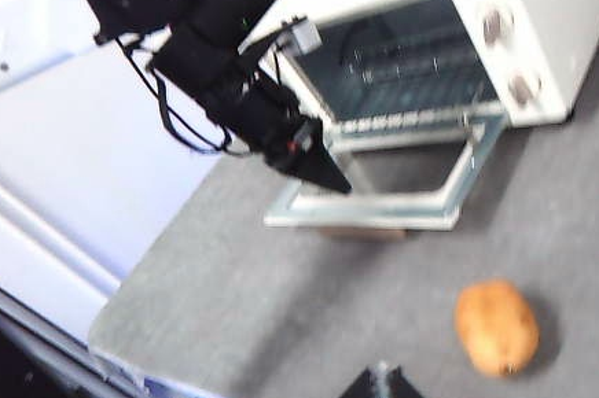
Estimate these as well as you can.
fingers to the potato located at (x=496, y=324) forward along the approach axis ... 32 centimetres
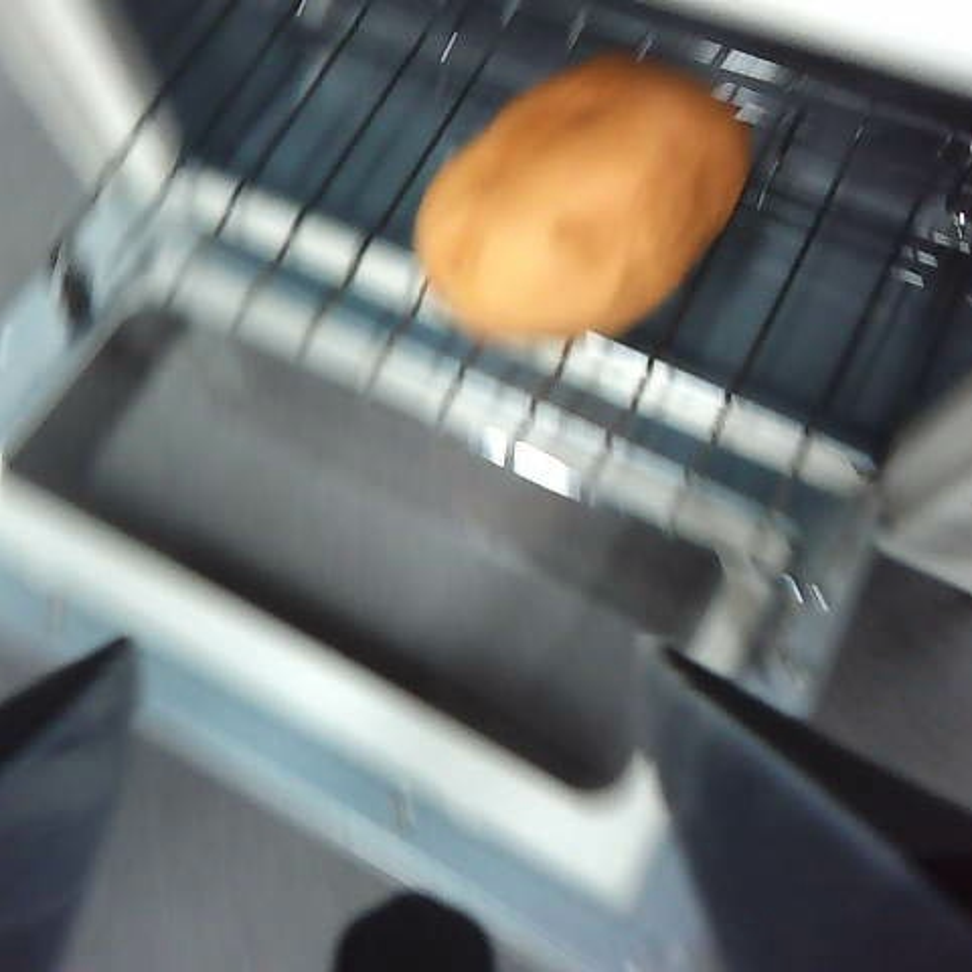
fingers to the potato located at (x=582, y=197) forward along the approach axis ... 11 centimetres
